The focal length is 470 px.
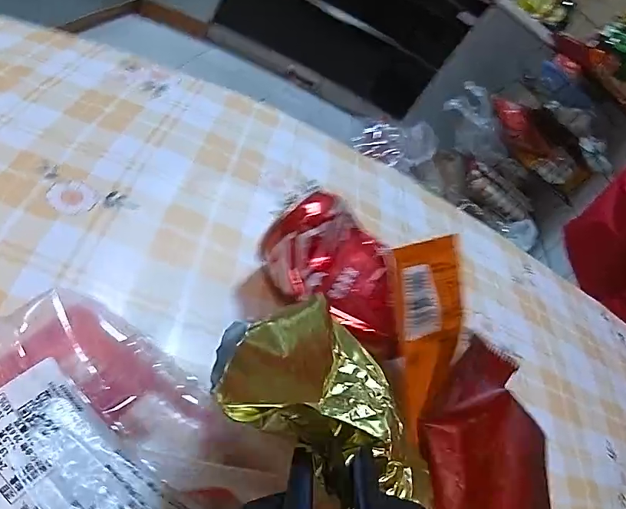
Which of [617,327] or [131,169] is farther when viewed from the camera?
[617,327]

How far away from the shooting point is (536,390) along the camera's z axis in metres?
0.340

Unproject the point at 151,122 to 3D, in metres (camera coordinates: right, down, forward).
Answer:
(-0.121, -0.103, 0.335)

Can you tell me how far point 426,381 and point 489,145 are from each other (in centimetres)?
134.7

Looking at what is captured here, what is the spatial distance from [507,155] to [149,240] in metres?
1.360

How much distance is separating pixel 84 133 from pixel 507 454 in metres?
0.322

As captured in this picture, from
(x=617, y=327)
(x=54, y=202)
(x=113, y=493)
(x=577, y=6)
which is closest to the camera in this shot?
(x=113, y=493)

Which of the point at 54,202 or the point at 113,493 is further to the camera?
the point at 54,202

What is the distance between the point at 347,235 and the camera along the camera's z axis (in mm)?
270

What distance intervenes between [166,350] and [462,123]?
1.466 m

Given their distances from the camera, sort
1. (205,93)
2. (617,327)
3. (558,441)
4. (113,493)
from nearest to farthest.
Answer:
(113,493) → (558,441) → (205,93) → (617,327)

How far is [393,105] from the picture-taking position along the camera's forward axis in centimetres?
194.3

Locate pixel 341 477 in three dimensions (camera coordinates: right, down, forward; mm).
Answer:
(7, 59, 115)

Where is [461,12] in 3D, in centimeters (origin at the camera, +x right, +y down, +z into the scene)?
(56.0, -97.7, 162.6)

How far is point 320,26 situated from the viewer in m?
1.774

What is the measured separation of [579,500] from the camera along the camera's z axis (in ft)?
0.901

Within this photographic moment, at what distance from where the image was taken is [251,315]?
24.9cm

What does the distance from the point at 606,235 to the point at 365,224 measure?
2.217 ft

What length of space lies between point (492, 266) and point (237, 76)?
1538mm

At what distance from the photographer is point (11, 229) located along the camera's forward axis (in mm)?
210

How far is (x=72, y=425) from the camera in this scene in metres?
0.118

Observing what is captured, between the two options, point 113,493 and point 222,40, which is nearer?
point 113,493

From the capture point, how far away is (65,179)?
0.253 m
